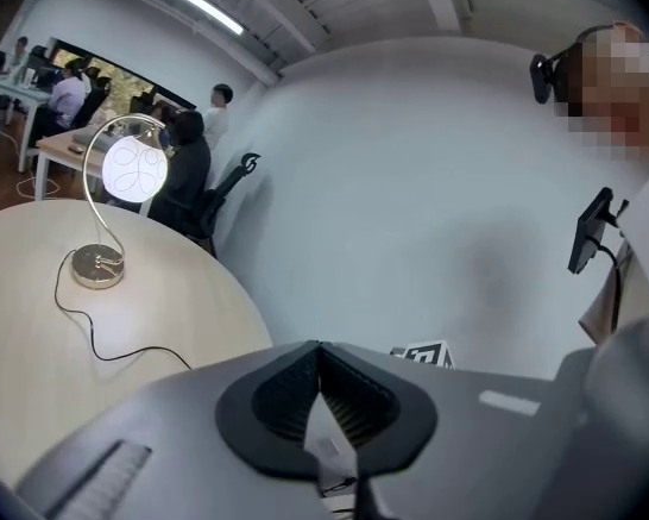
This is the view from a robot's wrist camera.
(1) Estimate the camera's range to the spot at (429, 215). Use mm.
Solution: 642mm
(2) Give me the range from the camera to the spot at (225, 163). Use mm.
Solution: 2129mm
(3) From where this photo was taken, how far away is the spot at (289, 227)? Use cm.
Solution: 108.0cm
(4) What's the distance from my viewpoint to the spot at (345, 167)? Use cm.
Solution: 93.0cm
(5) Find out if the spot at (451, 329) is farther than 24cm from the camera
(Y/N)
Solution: Y
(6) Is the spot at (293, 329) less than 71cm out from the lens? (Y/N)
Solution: N
